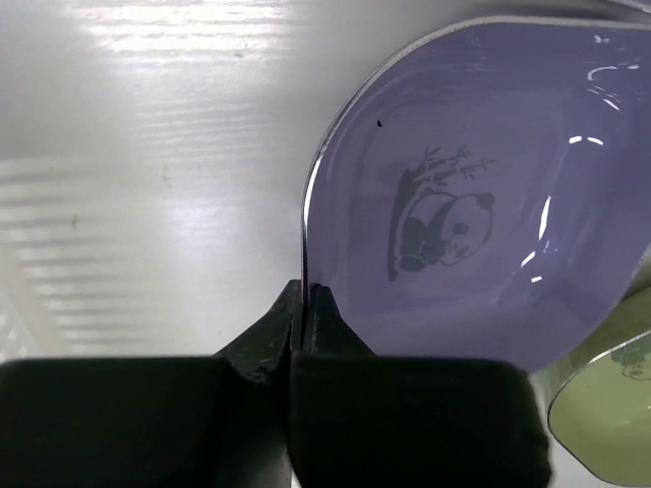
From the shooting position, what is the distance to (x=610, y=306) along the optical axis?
0.570 ft

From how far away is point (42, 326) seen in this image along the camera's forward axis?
0.672 ft

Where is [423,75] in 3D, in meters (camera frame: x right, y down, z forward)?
(0.035, -0.062, 0.142)

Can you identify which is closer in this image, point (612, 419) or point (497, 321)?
point (497, 321)

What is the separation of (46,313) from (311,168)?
6.22 inches

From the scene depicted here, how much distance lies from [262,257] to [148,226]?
0.173 ft

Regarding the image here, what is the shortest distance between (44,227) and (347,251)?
0.136 meters

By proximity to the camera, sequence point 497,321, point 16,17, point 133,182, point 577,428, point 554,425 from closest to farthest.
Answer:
point 16,17, point 133,182, point 497,321, point 554,425, point 577,428

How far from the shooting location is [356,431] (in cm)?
3.0

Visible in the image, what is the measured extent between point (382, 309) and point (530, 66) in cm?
11.8

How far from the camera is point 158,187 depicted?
16.7 centimetres

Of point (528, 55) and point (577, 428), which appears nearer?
point (528, 55)

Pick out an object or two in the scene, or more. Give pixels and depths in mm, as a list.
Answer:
- green plate (610, 417): 252 mm
- purple plate (458, 202): 170 mm

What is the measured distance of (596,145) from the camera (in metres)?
0.160

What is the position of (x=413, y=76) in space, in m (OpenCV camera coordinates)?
(0.031, -0.061, 0.142)

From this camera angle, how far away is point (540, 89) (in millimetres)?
148

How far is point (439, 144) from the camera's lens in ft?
0.514

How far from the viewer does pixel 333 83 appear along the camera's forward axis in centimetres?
14.6
